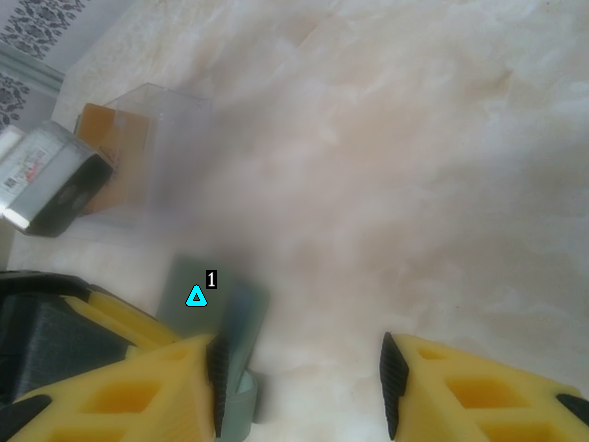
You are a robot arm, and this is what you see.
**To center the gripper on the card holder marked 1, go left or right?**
left

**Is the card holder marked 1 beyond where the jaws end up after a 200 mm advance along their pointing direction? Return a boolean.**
false

